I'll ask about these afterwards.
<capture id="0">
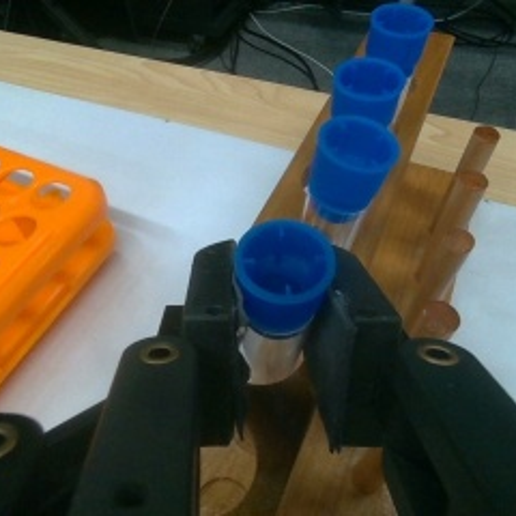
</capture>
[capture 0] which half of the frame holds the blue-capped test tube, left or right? Right
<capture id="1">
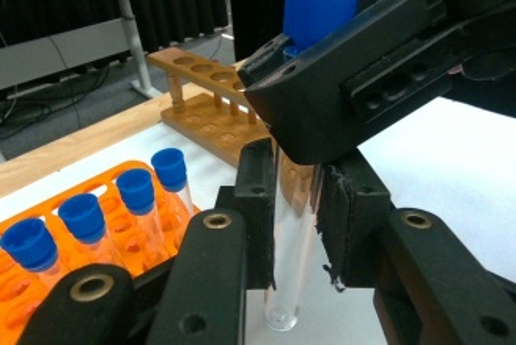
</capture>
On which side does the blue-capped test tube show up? Left
